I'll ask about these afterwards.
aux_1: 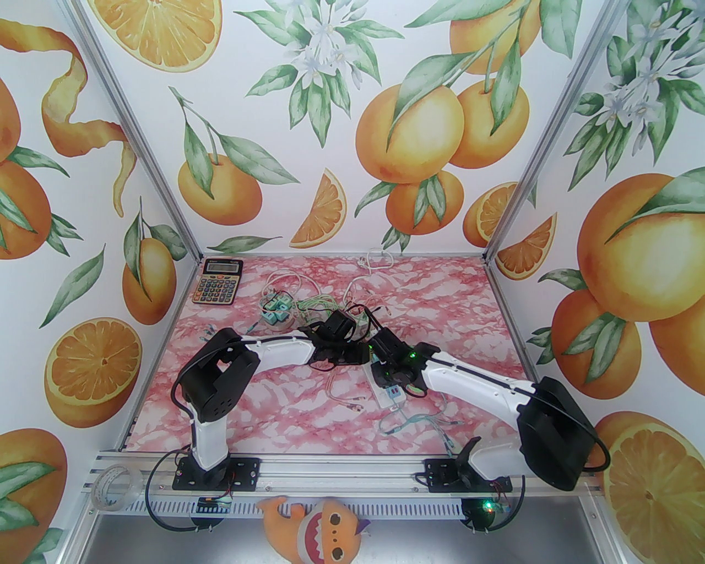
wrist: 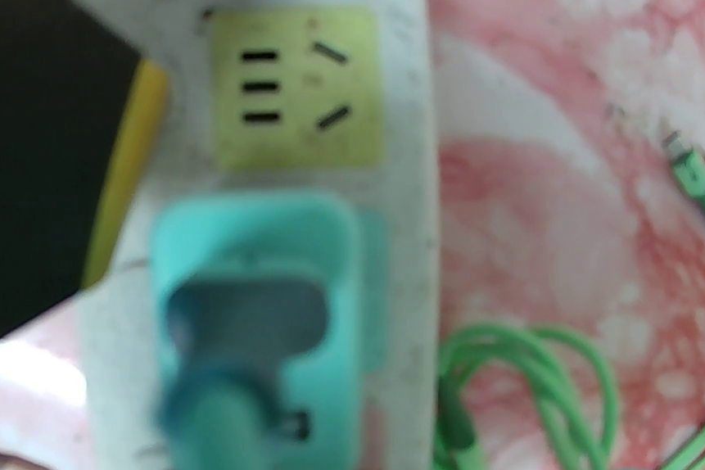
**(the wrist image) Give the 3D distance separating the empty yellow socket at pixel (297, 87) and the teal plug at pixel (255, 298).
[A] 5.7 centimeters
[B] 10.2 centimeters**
[A]

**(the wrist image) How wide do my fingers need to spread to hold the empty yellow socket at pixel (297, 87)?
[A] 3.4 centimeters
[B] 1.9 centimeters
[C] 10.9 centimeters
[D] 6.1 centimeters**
[A]

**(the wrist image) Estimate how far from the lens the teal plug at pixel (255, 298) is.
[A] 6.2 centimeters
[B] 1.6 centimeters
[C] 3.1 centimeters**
[A]

